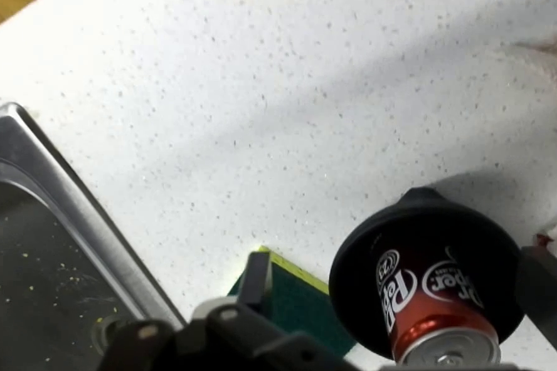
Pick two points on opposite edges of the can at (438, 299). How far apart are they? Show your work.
Physical span ≈ 5.1 cm
Edge pixels: (383, 312), (476, 291)
Span in the image = √((476 − 383)² + (312 − 291)²) = 95 px
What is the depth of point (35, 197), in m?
0.38
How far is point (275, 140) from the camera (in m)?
0.32
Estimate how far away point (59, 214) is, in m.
0.38
